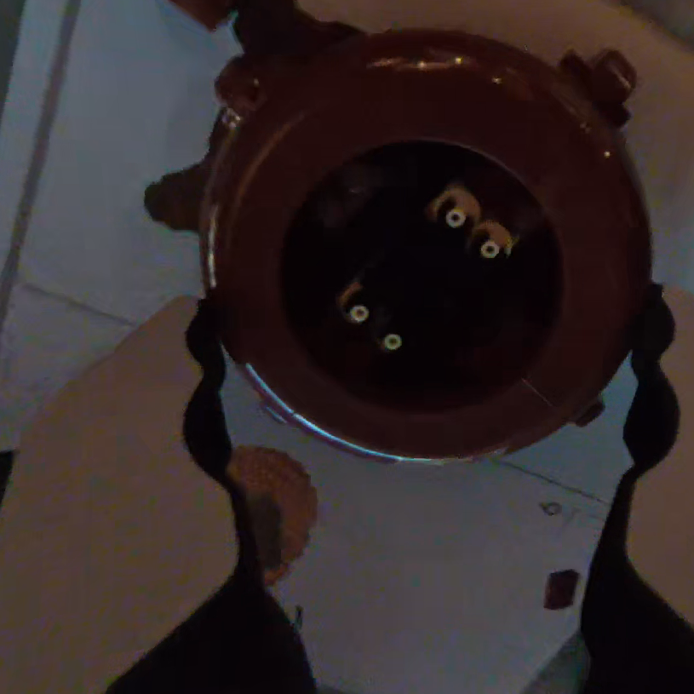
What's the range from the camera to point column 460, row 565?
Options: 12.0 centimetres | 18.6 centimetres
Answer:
18.6 centimetres
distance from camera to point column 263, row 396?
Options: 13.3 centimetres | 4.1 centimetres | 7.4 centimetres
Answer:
13.3 centimetres
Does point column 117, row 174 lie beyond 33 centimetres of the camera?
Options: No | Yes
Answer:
No
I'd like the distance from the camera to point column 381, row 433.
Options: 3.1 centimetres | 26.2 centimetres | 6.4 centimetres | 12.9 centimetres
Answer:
12.9 centimetres
